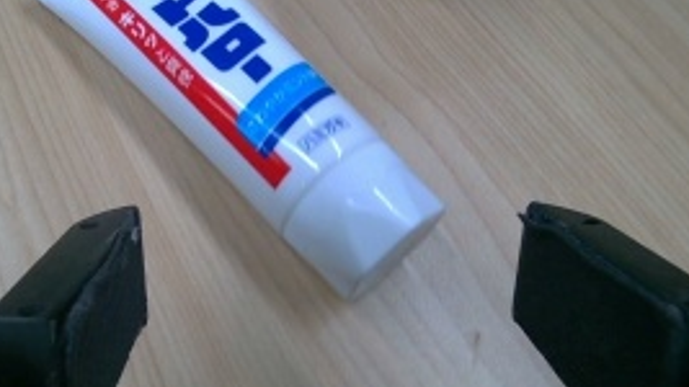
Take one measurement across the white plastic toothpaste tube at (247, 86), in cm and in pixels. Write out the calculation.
Actual span ≈ 3.9 cm
Edges: (193, 141), (290, 44)
Span in the image = √((290 − 193)² + (141 − 44)²) = 137 px
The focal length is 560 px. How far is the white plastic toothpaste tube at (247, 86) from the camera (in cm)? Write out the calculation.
Depth = focal length × actual span / span in the image = 560 × 3.9 / 137 = 15.9 cm
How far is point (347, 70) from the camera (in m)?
0.201
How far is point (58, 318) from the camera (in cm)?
6.6
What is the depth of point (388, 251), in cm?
14.2
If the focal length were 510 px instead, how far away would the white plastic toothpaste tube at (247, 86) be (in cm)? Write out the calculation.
Depth = focal length × actual span / span in the image = 510 × 3.9 / 137 = 14.5 cm
